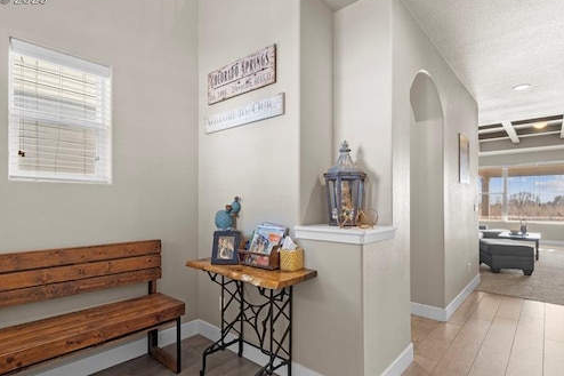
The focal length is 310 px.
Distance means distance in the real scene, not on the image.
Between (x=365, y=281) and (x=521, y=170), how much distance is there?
9877 millimetres

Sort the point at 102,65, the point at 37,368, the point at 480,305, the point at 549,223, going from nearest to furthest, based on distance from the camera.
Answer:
the point at 37,368 < the point at 102,65 < the point at 480,305 < the point at 549,223

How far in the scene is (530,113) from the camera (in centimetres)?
576

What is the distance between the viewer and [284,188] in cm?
230

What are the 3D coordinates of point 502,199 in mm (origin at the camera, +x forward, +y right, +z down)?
(9583, 6568, 369)

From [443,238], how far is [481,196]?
8011 mm

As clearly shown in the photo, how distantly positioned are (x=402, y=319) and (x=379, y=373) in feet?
1.59

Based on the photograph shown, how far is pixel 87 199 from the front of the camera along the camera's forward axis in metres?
2.25

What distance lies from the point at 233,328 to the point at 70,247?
1382 millimetres

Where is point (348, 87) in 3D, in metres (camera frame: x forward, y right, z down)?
(2.46, 0.50, -0.75)

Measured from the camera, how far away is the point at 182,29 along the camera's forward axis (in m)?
2.94

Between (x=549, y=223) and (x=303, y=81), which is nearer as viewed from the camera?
(x=303, y=81)

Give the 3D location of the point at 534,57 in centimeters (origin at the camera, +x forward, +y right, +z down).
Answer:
(347, 264, -135)

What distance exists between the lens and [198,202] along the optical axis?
2.95m

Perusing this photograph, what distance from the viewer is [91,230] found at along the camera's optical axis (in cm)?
226

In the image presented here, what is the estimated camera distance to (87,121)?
2.34 meters

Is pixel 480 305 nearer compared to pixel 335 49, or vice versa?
pixel 335 49

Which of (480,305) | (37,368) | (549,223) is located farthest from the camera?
(549,223)

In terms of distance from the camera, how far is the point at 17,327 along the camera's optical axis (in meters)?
1.83

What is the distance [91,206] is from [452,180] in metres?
3.61

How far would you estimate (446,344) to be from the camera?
8.90 feet

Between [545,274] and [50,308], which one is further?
[545,274]

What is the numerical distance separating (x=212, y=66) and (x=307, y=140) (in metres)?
1.26
